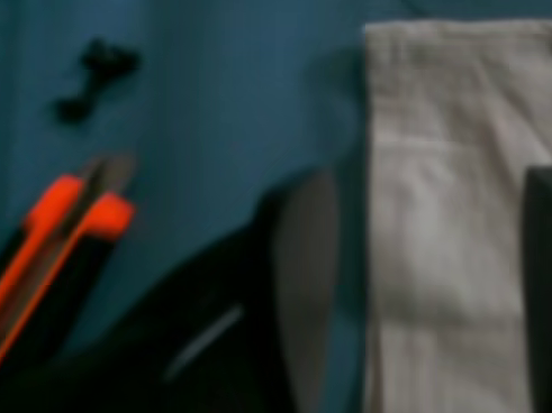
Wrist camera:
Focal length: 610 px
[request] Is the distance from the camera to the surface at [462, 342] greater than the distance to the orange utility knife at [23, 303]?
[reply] No.
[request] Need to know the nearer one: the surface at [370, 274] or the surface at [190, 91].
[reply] The surface at [370, 274].
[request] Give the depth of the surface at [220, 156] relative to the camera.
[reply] 25.4 centimetres.
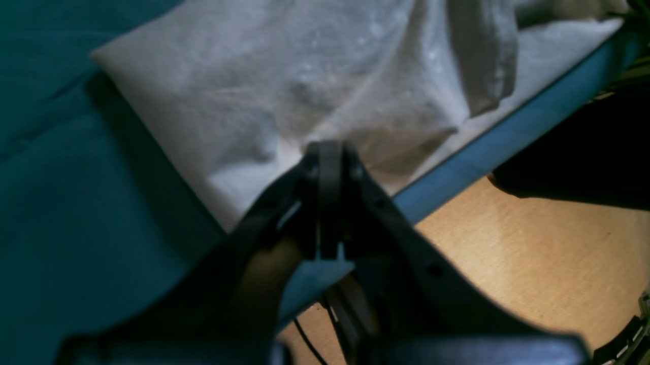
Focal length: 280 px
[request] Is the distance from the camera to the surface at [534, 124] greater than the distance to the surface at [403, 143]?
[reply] Yes.
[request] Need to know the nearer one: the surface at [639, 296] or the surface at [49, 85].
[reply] The surface at [49, 85].
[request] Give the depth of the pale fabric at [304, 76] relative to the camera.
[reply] 13.9 centimetres.
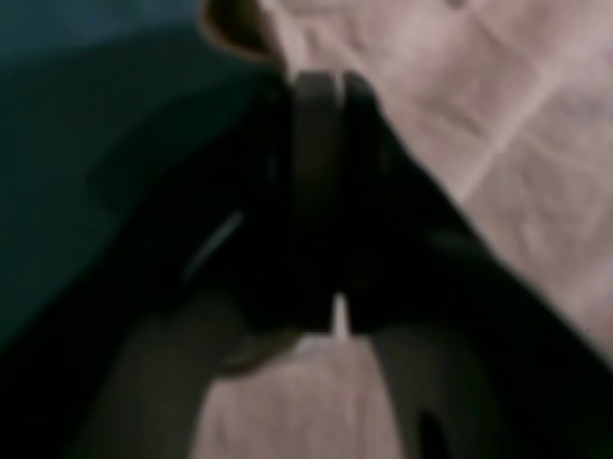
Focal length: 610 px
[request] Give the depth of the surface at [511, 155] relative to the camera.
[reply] 17.0 centimetres.
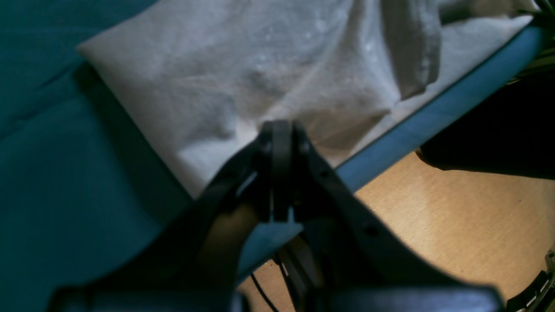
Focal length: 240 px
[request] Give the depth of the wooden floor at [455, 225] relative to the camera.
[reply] 110.5 centimetres.
